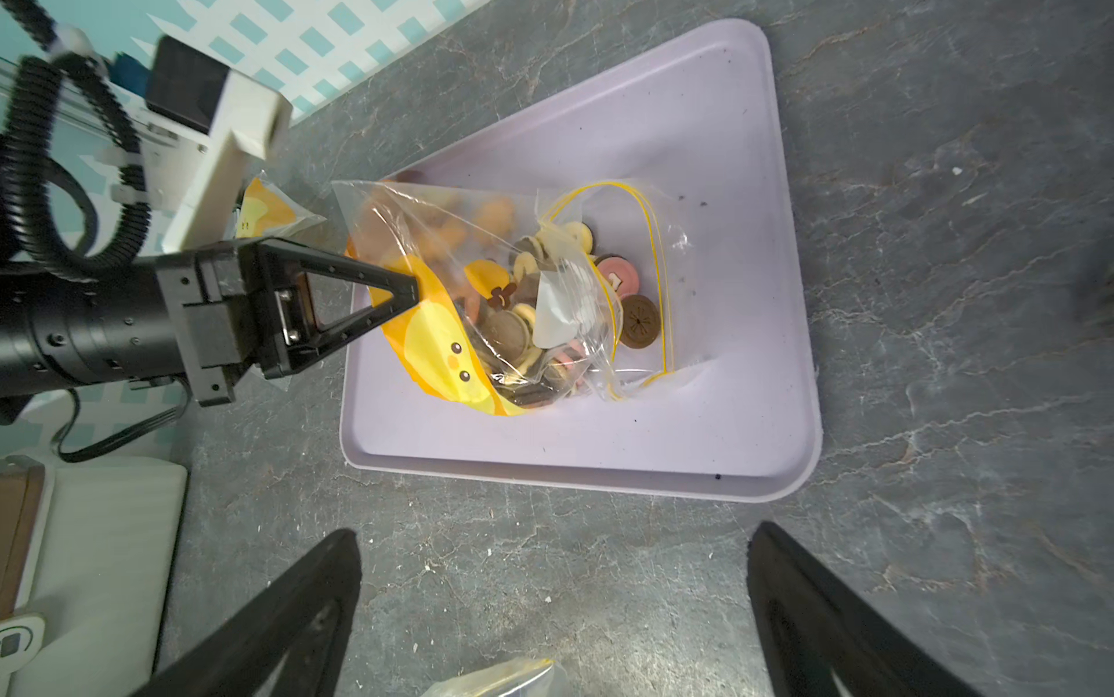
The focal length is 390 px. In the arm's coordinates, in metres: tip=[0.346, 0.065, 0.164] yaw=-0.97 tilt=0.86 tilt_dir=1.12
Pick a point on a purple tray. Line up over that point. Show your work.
Purple tray: at (671, 122)
Where the gripper would land: (677, 497)
Error right in the image ≈ 0.011 m
Error up in the image ≈ 0.224 m
Image right, in the arm's axes = (cos(yaw), sin(yaw)) = (cos(-0.97), sin(-0.97)) = (0.565, -0.825)
Image up, in the arm's axes = (-sin(yaw), cos(yaw)) = (0.825, 0.565)
Move = error right × image right + error up × image up = 0.011 × (0.565, -0.825) + 0.224 × (0.825, 0.565) = (0.191, 0.117) m
Target = tip + move = (0.346, 0.065) + (0.191, 0.117) = (0.537, 0.182) m
Length of the move = √(0.191² + 0.117²) = 0.224 m
Already lined up (within 0.02 m)? 0.224 ≥ 0.02, so no
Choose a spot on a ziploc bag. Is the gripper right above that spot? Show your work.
Ziploc bag: at (508, 337)
Where the gripper would land: (677, 497)
Error right in the image ≈ -0.077 m
Error up in the image ≈ 0.082 m
Image right, in the arm's axes = (cos(yaw), sin(yaw)) = (cos(-0.97), sin(-0.97)) = (0.565, -0.825)
Image up, in the arm's axes = (-sin(yaw), cos(yaw)) = (0.825, 0.565)
Move = error right × image right + error up × image up = -0.077 × (0.565, -0.825) + 0.082 × (0.825, 0.565) = (0.024, 0.110) m
Target = tip + move = (0.346, 0.065) + (0.024, 0.110) = (0.370, 0.175) m
Length of the move = √(0.024² + 0.110²) = 0.113 m
Lined up (within 0.02 m)? 0.113 ≥ 0.02, so no
